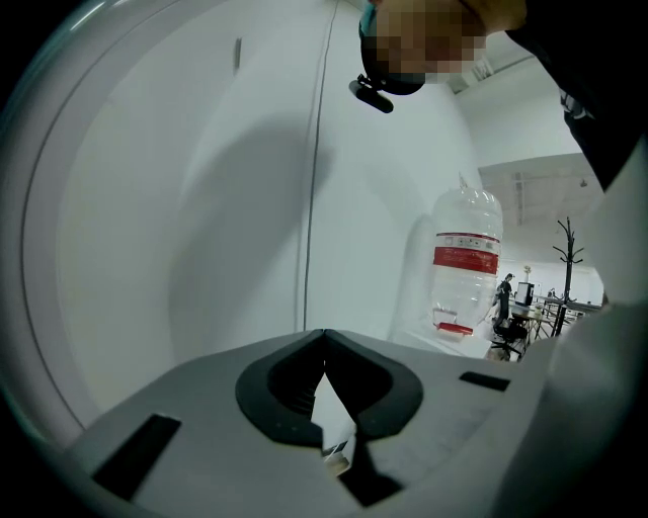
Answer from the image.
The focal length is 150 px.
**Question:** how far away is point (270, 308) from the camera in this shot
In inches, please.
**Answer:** 11.7 inches from the camera.

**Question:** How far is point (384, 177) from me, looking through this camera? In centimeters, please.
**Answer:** Close to 39.7 centimeters.

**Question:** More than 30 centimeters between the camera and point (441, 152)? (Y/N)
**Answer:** Y

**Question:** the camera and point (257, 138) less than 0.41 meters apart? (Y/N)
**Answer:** Y

